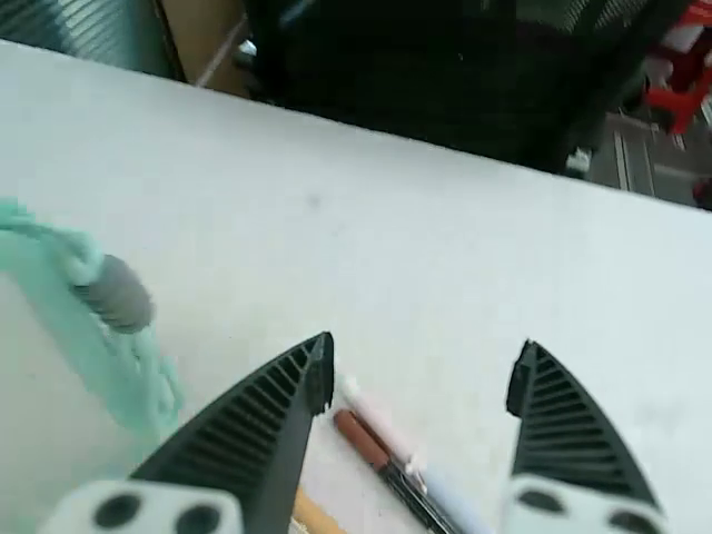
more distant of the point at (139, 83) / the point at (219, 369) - The point at (139, 83).
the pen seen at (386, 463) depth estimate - 11.2 in.
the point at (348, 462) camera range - 11.5 in.
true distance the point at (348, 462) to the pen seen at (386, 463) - 0.9 in.
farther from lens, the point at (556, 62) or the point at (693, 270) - The point at (556, 62).
